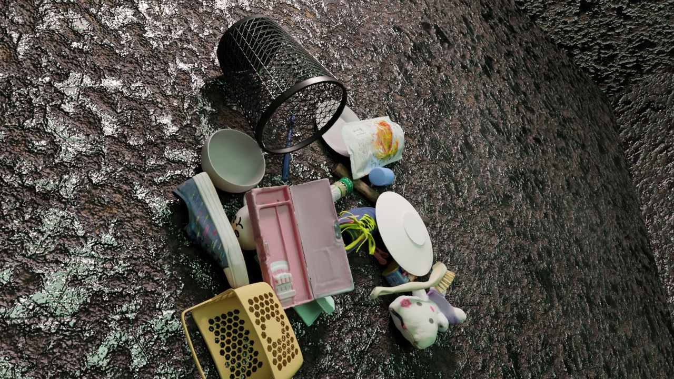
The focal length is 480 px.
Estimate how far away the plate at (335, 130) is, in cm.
129.4
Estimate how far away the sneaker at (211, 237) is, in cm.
90.1
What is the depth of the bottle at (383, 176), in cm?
129.2
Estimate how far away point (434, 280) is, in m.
1.081
